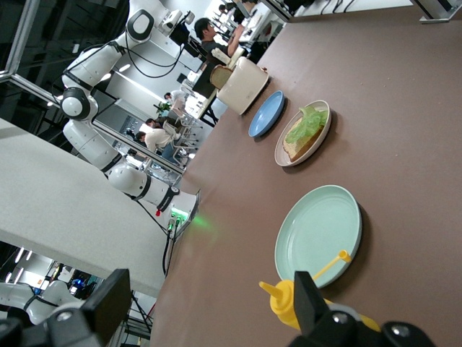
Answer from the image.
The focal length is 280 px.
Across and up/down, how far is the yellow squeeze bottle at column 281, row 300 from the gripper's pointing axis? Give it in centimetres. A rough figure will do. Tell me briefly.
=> You'd move 6 centimetres to the right and 9 centimetres down.
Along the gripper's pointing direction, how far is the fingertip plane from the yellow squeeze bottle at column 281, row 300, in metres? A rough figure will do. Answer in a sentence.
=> The forward offset of the yellow squeeze bottle at column 281, row 300 from the gripper's fingertips along the tool axis is 0.12 metres.
